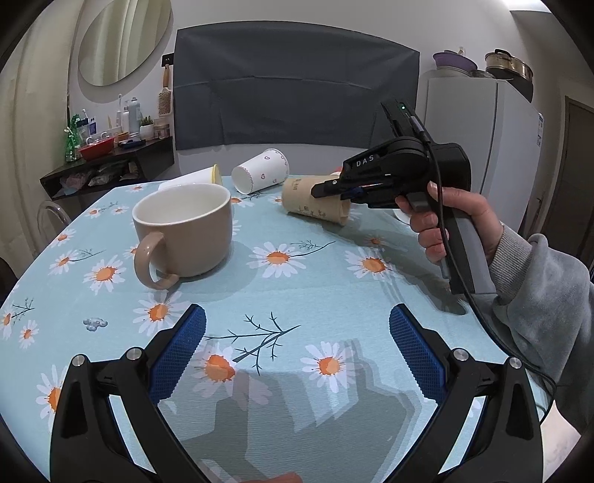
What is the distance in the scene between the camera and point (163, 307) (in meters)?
0.17

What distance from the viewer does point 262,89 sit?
807 millimetres

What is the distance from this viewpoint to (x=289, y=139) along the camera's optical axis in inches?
37.26

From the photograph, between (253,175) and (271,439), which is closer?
(271,439)

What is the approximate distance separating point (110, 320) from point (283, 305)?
6.25 inches

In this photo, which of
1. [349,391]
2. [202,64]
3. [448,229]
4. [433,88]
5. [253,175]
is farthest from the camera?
[433,88]

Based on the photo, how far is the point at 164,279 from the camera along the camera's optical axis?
174 mm

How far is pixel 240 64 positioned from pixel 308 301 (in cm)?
99.8

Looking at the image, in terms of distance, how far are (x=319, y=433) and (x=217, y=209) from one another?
175mm

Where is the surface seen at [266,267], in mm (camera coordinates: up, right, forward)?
(-25, -30, 228)

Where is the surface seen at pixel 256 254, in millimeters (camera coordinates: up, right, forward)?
(-13, -43, 245)

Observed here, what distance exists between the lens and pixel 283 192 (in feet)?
1.03

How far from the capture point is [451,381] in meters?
0.06

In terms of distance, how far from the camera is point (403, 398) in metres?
0.11

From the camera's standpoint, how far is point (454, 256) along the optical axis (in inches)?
6.38

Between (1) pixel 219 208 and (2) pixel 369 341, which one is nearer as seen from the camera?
(2) pixel 369 341

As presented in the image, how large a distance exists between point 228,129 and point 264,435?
1.03 metres

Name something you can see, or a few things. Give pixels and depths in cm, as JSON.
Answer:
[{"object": "beige mug", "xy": [186, 230], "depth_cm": 16.2}, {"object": "daisy tablecloth", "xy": [297, 290], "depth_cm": 20.3}]
